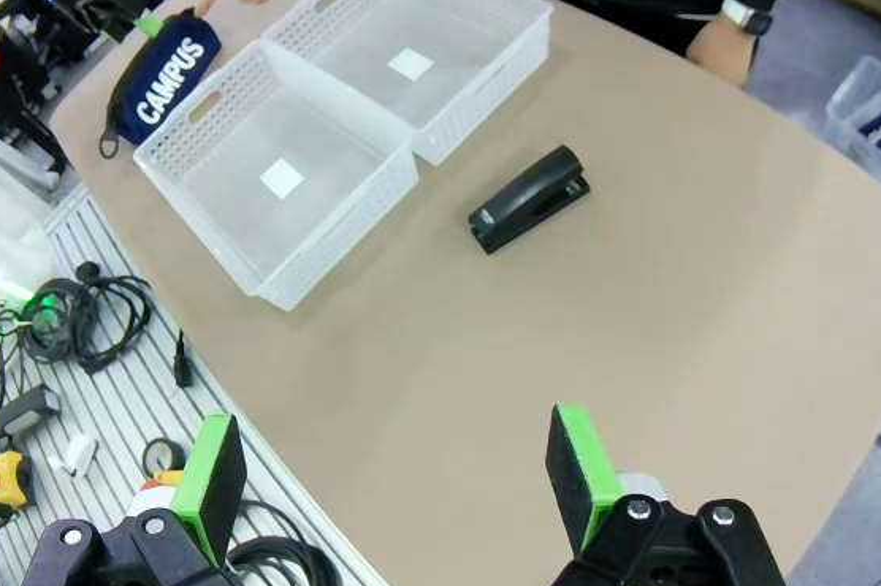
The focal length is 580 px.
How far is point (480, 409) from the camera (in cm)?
47.0
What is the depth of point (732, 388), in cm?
41.0
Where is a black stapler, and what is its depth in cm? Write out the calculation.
Pixel: (550, 184)
Edge pixels: (474, 235), (581, 164)
Span in pixels = √((581 − 474)² + (235 − 164)²) = 128 px
True span ≈ 11.6 cm
Distance from the camera = focal length × true span / span in pixels = 580 × 11.6 / 128 = 52.6 cm
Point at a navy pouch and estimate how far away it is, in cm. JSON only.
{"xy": [170, 65], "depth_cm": 75.9}
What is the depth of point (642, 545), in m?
0.083
